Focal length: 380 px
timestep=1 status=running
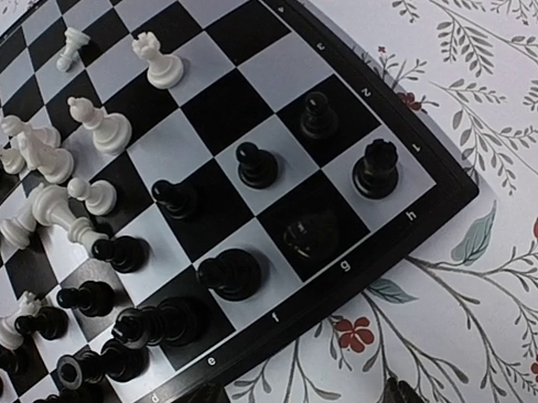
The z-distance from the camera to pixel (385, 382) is 13.6 cm.
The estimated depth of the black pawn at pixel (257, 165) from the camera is 13.7 cm.
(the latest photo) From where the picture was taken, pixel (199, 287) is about 14.3 cm away.
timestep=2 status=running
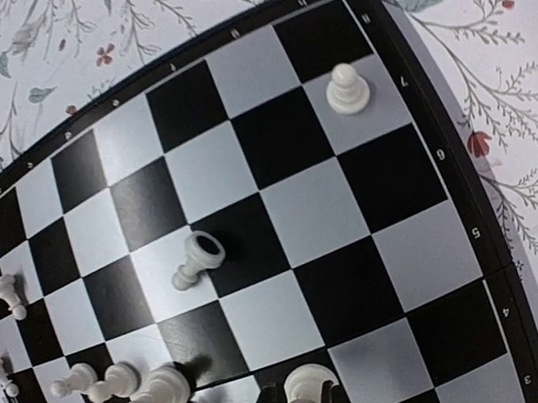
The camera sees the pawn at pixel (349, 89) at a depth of 11.8 cm.
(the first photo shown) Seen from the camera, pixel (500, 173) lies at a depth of 14.7 cm.
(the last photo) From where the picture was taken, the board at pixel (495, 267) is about 11.9 cm away.
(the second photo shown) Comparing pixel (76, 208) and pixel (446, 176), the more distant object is pixel (76, 208).
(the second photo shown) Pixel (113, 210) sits 15.7 cm from the camera.
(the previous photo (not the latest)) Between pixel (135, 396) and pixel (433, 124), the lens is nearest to pixel (135, 396).
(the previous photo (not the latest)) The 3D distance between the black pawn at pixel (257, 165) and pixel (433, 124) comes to 8.5 cm.
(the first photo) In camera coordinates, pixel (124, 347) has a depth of 13.6 cm.
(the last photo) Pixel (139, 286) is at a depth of 15.1 cm.
